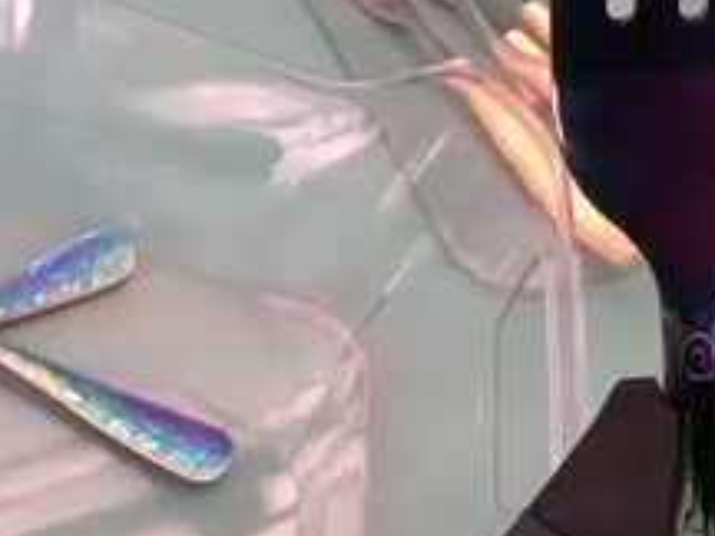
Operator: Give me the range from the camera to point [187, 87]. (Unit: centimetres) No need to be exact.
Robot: 40 centimetres
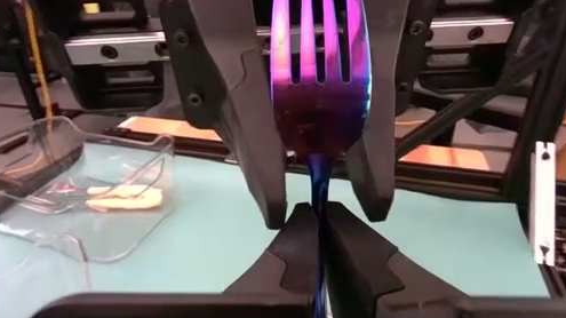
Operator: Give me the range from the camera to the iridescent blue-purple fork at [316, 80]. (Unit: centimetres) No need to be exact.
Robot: 8 centimetres
